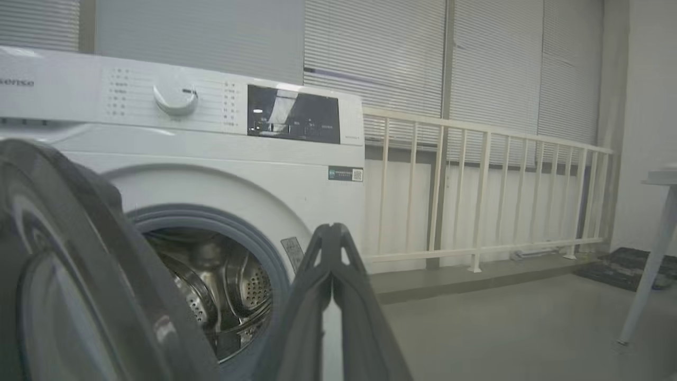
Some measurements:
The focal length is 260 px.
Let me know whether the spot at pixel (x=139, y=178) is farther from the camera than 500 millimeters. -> no
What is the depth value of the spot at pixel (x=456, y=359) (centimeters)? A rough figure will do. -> 98 centimeters from the camera.
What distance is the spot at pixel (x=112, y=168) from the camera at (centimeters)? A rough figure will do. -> Roughly 32 centimeters from the viewpoint.
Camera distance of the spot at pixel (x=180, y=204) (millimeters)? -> It's roughly 355 millimeters from the lens.
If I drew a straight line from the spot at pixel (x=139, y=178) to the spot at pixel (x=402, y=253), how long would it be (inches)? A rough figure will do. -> That's roughly 56 inches.
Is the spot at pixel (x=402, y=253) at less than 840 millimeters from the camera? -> no
